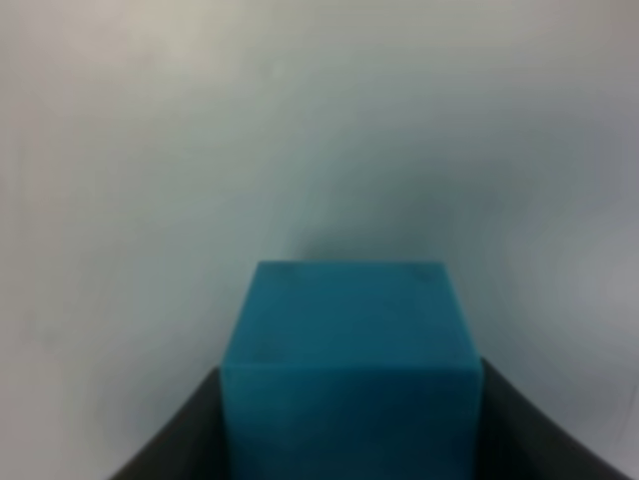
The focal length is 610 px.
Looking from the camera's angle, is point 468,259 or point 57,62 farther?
point 468,259

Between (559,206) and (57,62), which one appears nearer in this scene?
(57,62)

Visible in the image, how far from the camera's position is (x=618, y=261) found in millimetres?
181

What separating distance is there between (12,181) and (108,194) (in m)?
0.02

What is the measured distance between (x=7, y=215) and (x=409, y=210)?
106mm

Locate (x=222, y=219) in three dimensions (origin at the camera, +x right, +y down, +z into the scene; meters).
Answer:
(-0.026, -0.005, 0.167)

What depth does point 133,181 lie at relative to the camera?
16.1cm

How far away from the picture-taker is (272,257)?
172 mm

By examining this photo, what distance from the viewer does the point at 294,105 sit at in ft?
0.53

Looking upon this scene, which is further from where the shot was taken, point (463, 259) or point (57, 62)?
point (463, 259)

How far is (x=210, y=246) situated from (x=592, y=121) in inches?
4.39

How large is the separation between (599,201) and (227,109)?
109 mm

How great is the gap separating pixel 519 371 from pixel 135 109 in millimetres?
135

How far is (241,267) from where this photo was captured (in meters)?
0.17

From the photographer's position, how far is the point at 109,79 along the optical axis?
0.507 ft

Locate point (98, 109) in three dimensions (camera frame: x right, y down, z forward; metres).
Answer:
(-0.056, -0.033, 0.156)

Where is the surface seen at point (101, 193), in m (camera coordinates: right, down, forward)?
(-0.057, -0.012, 0.161)

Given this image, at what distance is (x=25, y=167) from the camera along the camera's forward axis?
6.15 inches

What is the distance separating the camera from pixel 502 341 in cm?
18.6

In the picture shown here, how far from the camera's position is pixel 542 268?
18.1 cm

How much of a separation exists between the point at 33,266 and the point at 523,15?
5.69 inches
